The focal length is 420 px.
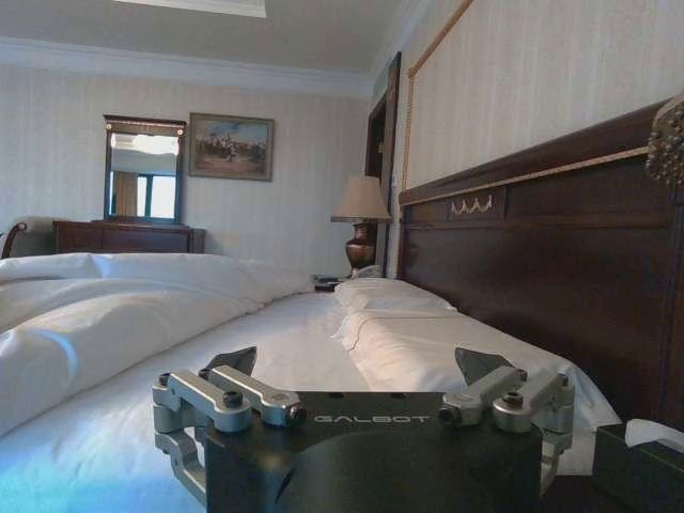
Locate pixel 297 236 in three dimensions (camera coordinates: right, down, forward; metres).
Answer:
(-0.396, -0.226, 4.201)

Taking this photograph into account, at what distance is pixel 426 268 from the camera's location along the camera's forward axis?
206.0 centimetres

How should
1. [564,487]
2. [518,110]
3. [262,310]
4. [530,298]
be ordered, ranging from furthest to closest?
1. [262,310]
2. [518,110]
3. [530,298]
4. [564,487]

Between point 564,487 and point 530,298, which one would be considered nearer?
point 564,487

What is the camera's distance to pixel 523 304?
47.13 inches

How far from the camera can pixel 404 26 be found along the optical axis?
291.8 centimetres

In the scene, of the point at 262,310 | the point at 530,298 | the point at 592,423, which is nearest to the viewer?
the point at 592,423

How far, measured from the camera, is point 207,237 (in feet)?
13.484

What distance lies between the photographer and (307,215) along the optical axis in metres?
4.197

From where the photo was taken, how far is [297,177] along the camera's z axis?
13.661 feet

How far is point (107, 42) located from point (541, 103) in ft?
12.704

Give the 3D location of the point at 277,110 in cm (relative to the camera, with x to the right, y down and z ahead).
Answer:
(-58.6, -145.7, 409.6)

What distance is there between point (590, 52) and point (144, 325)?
4.224 ft

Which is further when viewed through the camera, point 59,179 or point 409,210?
point 59,179

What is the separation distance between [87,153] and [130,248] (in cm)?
114.6

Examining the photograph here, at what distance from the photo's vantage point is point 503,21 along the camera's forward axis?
148.9 cm

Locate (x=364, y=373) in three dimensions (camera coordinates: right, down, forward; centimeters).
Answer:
(6.6, 27.3, 100.2)

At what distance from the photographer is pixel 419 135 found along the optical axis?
244.6 centimetres

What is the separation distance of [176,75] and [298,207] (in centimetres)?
170.4

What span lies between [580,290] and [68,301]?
1185 millimetres

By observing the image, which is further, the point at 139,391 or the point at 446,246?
the point at 446,246

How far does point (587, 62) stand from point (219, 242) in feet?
11.736

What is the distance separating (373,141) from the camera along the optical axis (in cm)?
408.2
